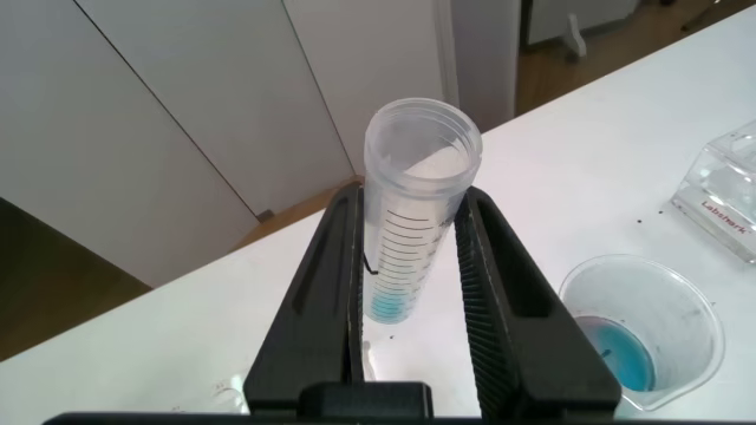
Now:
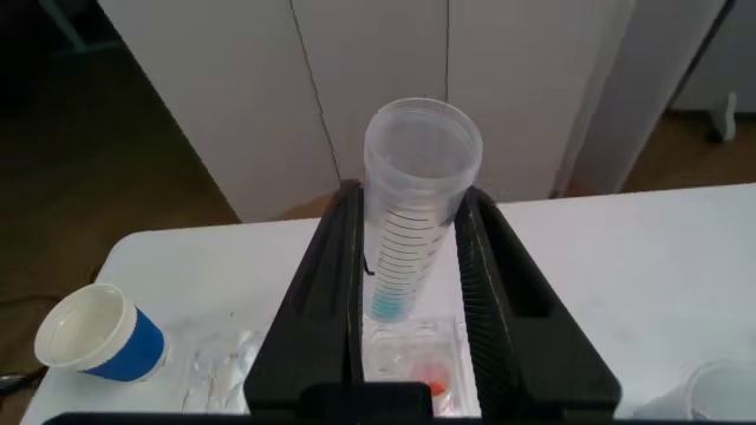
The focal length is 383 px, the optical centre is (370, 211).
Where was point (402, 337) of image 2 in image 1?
hidden
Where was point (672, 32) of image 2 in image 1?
out of view
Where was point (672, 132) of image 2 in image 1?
[538, 62]
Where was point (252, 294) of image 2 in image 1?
[136, 379]
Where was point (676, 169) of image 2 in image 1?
[552, 94]
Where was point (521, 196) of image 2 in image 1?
hidden
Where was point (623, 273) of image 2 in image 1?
[501, 209]
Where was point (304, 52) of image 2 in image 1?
[157, 97]
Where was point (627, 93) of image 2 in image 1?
[482, 40]
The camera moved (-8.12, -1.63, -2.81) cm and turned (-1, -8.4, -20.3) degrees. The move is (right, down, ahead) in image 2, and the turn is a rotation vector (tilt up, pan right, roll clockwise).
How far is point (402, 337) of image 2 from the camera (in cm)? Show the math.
In image 1: hidden, so can't triangulate
Depth by eye ≈ 35.4 cm
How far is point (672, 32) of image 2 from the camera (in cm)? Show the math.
In image 1: out of view, so can't triangulate
Depth by eye ≈ 88.6 cm
